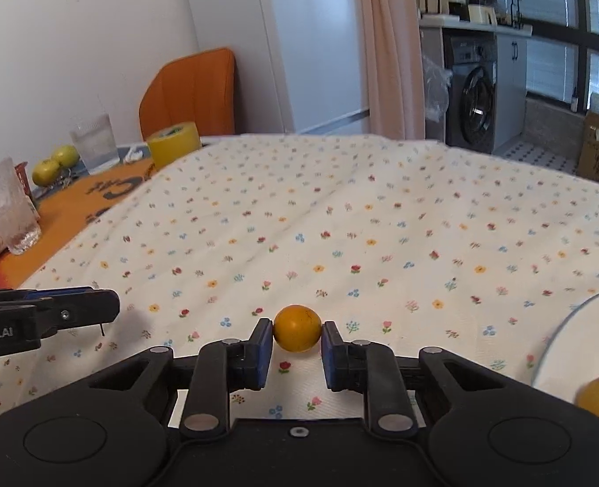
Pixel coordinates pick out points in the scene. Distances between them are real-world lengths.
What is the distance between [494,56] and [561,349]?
6.506 feet

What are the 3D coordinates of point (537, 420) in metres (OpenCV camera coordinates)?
(0.047, 0.035, 0.045)

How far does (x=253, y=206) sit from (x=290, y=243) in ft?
0.267

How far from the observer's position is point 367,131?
3.627 feet

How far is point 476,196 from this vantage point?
0.275 metres

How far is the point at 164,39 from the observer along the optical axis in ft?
3.325

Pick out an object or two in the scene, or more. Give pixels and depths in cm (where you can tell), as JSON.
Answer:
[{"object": "orange fruit", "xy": [297, 328], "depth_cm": 14.1}, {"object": "plate", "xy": [591, 333]}]

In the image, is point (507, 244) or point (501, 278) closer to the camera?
point (501, 278)

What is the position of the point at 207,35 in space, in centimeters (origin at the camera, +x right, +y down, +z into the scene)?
(-33.2, -75.4, 99.0)

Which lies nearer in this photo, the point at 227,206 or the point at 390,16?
the point at 227,206

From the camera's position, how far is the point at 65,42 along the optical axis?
77.9 centimetres

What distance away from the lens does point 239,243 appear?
0.893ft

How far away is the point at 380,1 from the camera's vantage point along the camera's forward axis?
841 mm

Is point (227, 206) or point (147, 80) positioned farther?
point (147, 80)

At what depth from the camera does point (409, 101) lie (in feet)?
3.488

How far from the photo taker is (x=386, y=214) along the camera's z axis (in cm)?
27.4

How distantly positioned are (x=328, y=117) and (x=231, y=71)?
339mm

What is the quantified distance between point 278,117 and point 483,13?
1402 mm
